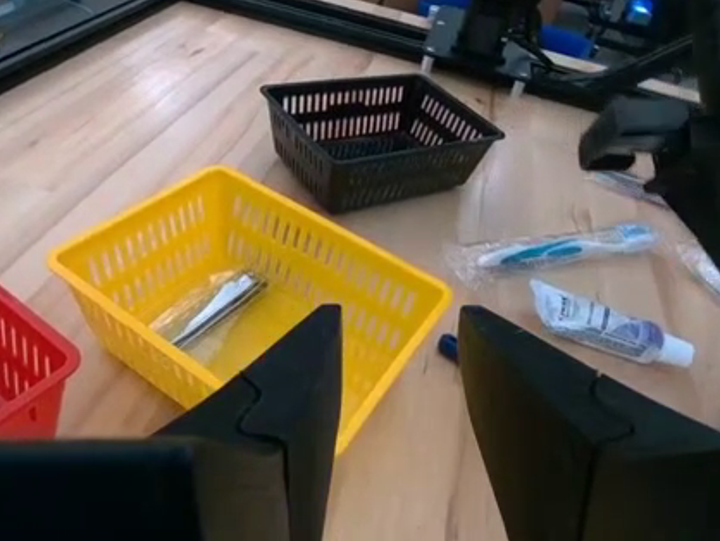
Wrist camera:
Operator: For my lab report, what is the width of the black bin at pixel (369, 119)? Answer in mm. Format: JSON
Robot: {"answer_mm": 171}
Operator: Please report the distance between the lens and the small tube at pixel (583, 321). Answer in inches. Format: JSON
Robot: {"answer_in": 13.3}
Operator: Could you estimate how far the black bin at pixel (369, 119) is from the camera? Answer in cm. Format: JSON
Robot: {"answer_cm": 47.4}
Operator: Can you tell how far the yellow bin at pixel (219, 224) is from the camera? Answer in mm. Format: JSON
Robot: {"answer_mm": 323}
